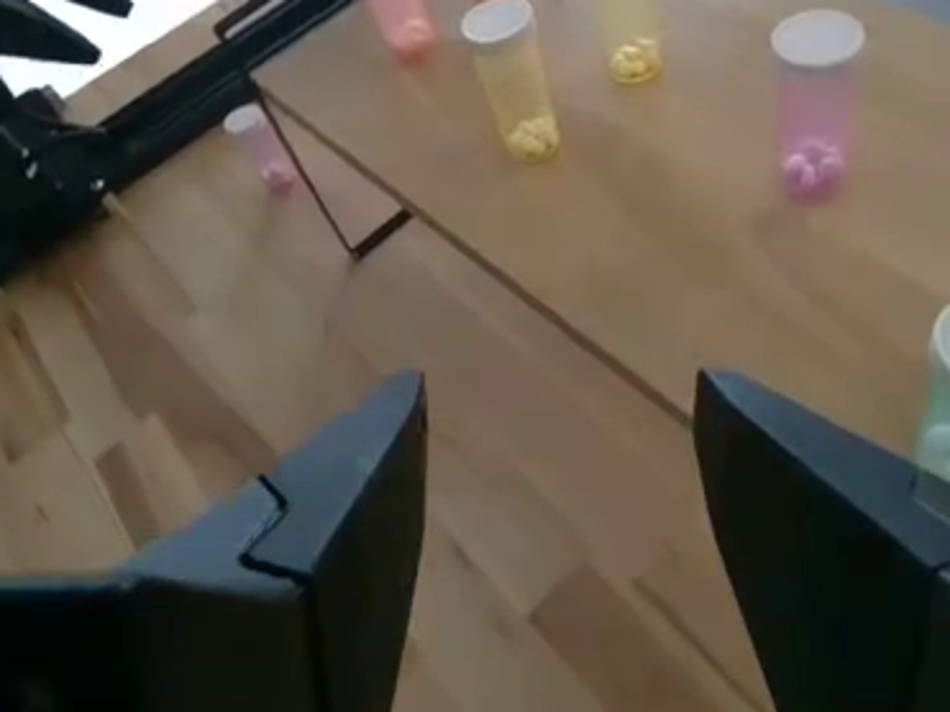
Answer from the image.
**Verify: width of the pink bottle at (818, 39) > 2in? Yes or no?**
no

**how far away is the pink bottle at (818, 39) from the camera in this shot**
about 24.7cm

